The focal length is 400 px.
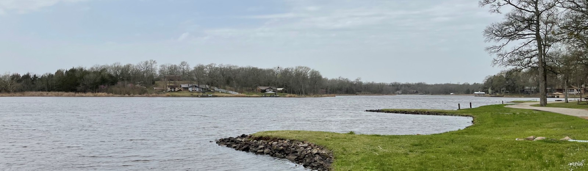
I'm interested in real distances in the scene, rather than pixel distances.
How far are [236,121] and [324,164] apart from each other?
1037 inches

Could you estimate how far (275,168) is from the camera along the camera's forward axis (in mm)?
15578

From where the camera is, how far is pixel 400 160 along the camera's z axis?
1284 centimetres

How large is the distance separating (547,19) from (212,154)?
30.1 metres

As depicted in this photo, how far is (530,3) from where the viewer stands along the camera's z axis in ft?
116

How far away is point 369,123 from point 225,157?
1957 cm

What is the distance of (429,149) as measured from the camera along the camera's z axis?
14383mm

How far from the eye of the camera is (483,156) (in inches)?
493

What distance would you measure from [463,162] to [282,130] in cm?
1368

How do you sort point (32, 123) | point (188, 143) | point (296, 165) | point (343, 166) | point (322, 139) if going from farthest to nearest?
point (32, 123) → point (188, 143) → point (322, 139) → point (296, 165) → point (343, 166)

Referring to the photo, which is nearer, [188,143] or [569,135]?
[569,135]

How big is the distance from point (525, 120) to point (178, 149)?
21669 mm

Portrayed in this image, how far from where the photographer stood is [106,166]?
17.1 m

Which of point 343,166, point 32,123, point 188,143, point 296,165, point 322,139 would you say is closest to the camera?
point 343,166

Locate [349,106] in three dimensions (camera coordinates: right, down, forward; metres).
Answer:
(10.77, 4.05, 77.19)

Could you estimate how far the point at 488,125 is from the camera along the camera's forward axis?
82.9 ft

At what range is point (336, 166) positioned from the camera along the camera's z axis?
43.9 feet

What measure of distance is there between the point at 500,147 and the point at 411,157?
321 centimetres

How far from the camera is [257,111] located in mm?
59750

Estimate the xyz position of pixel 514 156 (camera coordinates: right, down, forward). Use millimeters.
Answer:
(6709, 2160, 12148)

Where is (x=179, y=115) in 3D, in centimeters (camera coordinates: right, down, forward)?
(-1427, 371, 4972)

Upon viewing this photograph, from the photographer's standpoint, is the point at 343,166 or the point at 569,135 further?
the point at 569,135

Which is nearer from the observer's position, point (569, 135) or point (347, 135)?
point (569, 135)
